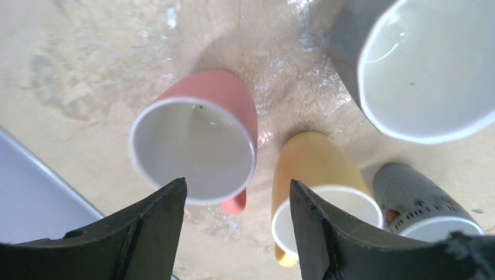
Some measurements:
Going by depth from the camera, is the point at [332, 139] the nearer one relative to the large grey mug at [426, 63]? no
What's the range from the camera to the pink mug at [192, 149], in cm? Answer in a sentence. The pink mug at [192, 149] sits 20.7 cm from the camera.
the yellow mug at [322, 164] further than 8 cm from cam yes
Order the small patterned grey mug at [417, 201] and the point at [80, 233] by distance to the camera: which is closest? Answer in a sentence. Measured from the camera, the closer of the small patterned grey mug at [417, 201] and the point at [80, 233] is the point at [80, 233].
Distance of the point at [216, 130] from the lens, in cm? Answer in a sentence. From the viewpoint of this photo, the point at [216, 130] is 26.5 cm away.
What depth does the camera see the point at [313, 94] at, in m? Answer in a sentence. The z-distance from the camera to the point at [313, 94] is 0.241 m.
